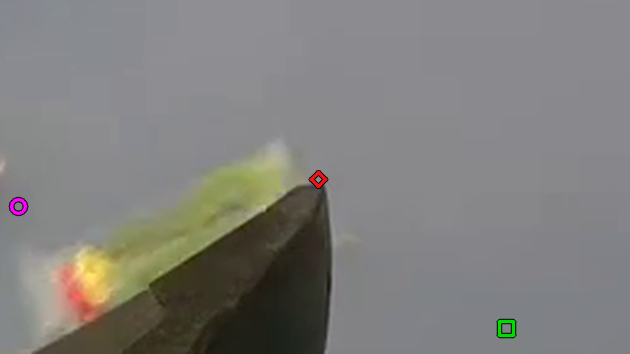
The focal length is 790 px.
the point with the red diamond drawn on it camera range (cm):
20.9
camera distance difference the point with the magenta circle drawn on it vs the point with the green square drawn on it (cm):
3.0
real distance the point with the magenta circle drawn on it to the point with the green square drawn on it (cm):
12.7
